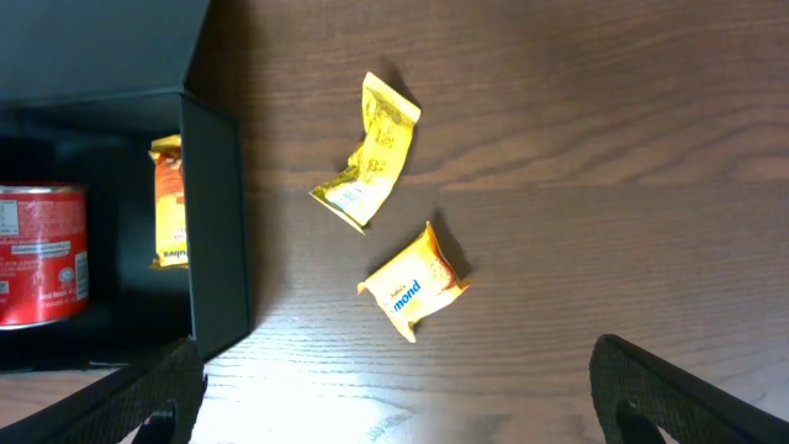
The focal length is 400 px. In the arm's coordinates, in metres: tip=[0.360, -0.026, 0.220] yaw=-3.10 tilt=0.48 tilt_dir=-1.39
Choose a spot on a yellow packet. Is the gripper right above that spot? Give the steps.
Yellow packet: pixel (354, 195)
Spot straight below the gripper: (412, 280)
Gap right in the picture ~ -0.042 m
Gap up in the picture ~ 0.063 m
Picture right, in the arm's axes = (cos(yaw), sin(yaw)) = (cos(-3.10), sin(-3.10)) = (-0.999, -0.042)
Picture up, in the arm's axes = (-sin(yaw), cos(yaw)) = (0.042, -0.999)
Move = gap right * picture right + gap up * picture up = -0.042 * (-0.999, -0.042) + 0.063 * (0.042, -0.999) = (0.045, -0.061) m
Target = tip + move = (0.360, -0.026) + (0.045, -0.061) = (0.405, -0.087) m
Length of the move = sqrt(0.045**2 + (-0.061)**2) = 0.076 m
Lined up (within 0.02 m)? 0.076 >= 0.02, so no
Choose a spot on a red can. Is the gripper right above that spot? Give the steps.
Red can: pixel (42, 210)
Spot straight below the gripper: (412, 280)
Gap right in the picture ~ -0.266 m
Gap up in the picture ~ 0.050 m
Picture right, in the arm's axes = (cos(yaw), sin(yaw)) = (cos(-3.10), sin(-3.10)) = (-0.999, -0.042)
Picture up, in the arm's axes = (-sin(yaw), cos(yaw)) = (0.042, -0.999)
Move = gap right * picture right + gap up * picture up = -0.266 * (-0.999, -0.042) + 0.050 * (0.042, -0.999) = (0.268, -0.039) m
Target = tip + move = (0.360, -0.026) + (0.268, -0.039) = (0.628, -0.065) m
Length of the move = sqrt(0.268**2 + (-0.039)**2) = 0.271 m
Lined up (within 0.02 m)? 0.271 >= 0.02, so no
